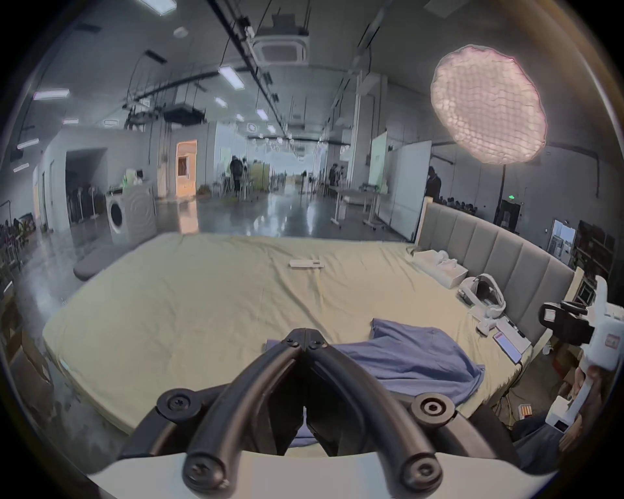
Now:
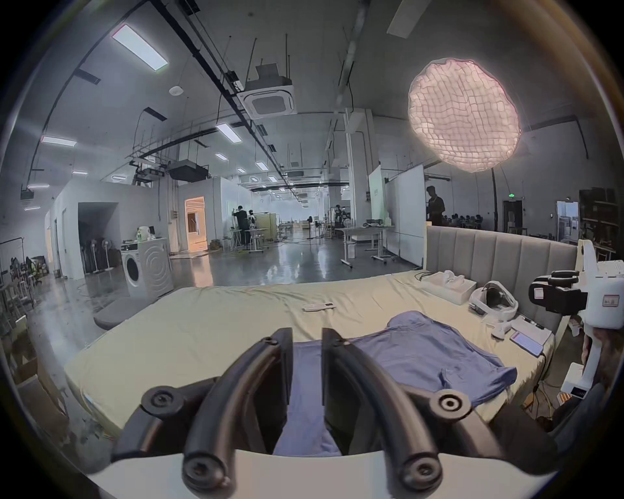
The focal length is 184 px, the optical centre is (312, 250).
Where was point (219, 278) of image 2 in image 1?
[204, 224]
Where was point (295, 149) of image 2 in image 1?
[299, 102]
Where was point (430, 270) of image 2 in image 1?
[422, 246]
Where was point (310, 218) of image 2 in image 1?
[304, 173]
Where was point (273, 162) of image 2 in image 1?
[274, 112]
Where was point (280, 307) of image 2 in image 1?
[265, 261]
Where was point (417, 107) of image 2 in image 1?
[442, 82]
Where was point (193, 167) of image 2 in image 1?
[189, 111]
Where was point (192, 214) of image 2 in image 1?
[183, 159]
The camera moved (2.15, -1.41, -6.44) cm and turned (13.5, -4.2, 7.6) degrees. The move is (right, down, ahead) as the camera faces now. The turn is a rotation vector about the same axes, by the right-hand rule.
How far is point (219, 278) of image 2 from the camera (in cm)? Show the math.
Same point in image 1: (204, 224)
Lens distortion: too large to triangulate
Depth by eye ≈ 322.3 cm
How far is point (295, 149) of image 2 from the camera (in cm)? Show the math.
Same point in image 1: (299, 102)
Lens distortion: too large to triangulate
Depth by eye ≈ 720.6 cm
